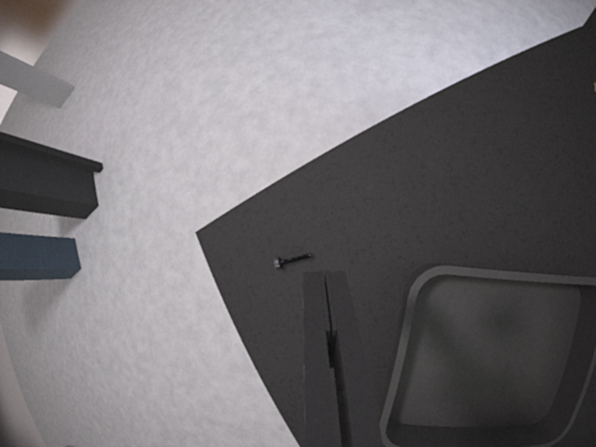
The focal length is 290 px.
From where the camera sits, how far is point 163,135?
1327mm

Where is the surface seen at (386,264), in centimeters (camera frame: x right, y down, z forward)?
(10.0, 4.6, 30.9)

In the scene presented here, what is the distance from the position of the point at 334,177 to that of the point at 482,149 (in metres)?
0.187

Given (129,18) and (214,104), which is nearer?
(214,104)

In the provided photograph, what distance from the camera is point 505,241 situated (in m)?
0.269

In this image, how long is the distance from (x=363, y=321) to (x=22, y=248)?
1826 mm

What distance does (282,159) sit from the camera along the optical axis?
3.656ft

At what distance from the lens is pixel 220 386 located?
111.1cm

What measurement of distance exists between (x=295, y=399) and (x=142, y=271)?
4.088 ft

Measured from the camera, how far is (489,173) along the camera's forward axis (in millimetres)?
281

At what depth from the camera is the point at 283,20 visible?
118.9cm

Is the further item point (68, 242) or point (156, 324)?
point (68, 242)

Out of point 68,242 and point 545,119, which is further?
point 68,242

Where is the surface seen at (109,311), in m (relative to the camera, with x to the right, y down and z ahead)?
(-1.092, 0.510, 1.357)

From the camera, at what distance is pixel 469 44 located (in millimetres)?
918

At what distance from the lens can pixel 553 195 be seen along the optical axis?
0.252 m

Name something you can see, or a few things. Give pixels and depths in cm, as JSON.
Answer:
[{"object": "bolt", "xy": [280, 262], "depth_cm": 33.6}]

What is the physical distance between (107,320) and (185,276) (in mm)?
719
